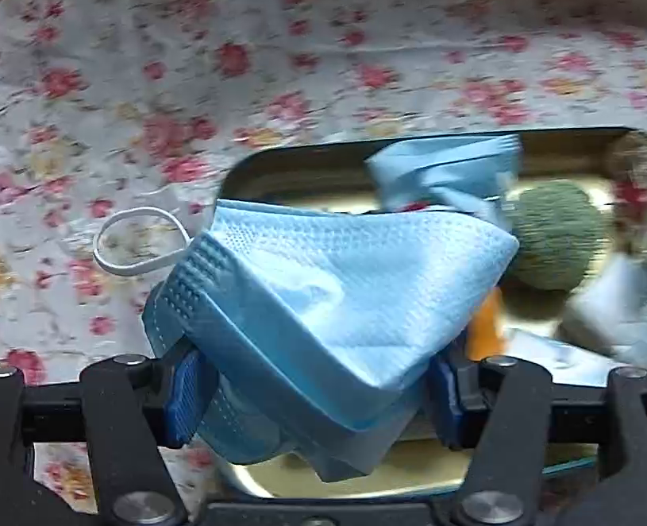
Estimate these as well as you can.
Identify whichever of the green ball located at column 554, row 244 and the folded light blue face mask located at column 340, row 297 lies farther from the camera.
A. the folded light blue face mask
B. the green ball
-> B
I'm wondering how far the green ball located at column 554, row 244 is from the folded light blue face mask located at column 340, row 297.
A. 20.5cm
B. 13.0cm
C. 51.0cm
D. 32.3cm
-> A
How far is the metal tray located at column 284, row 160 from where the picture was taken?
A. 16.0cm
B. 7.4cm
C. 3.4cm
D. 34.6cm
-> D
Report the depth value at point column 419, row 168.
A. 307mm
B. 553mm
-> A
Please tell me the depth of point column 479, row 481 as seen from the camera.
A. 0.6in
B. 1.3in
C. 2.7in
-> C
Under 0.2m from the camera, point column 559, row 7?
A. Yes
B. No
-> B
